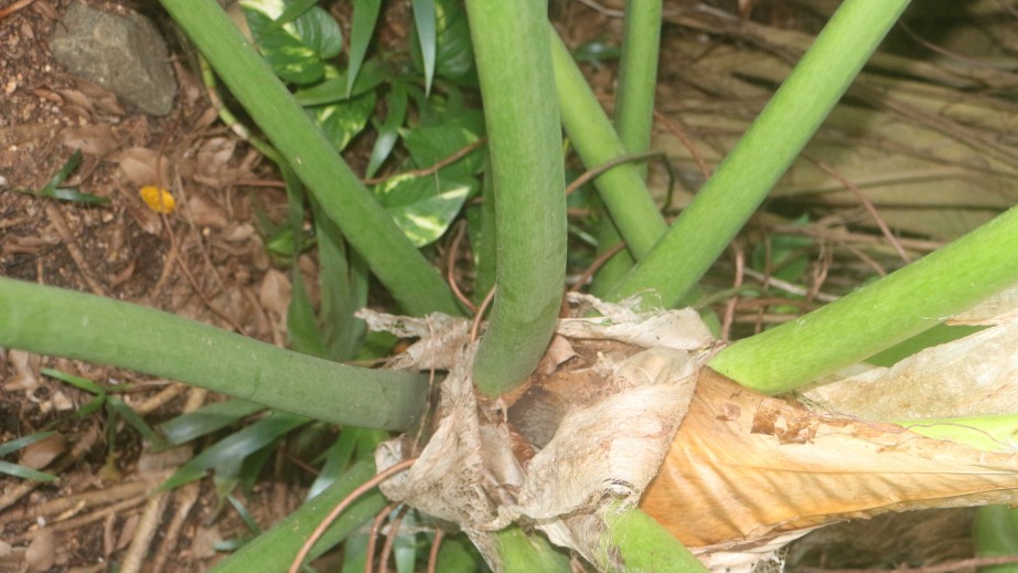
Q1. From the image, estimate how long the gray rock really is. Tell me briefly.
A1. 7.7cm.

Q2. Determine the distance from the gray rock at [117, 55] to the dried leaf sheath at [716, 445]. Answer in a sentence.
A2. I'd say 44.2cm.

